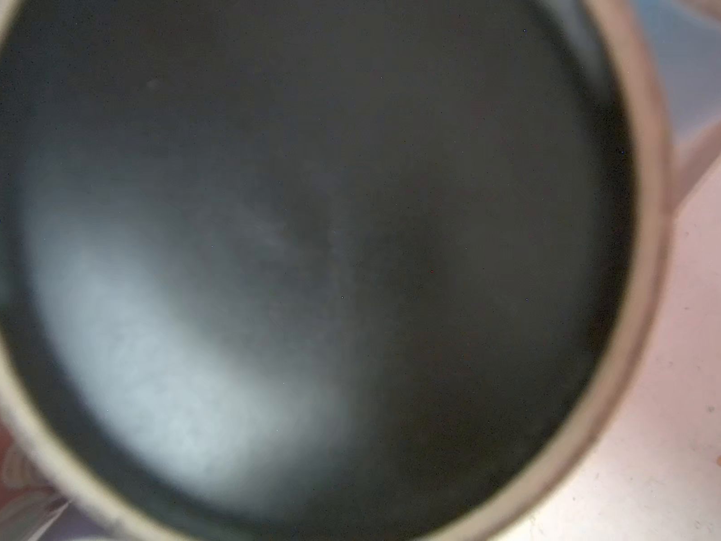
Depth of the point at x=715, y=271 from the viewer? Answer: 14.5 cm
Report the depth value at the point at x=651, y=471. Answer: 15.4 cm
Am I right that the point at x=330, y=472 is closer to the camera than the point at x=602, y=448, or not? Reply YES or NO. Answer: YES
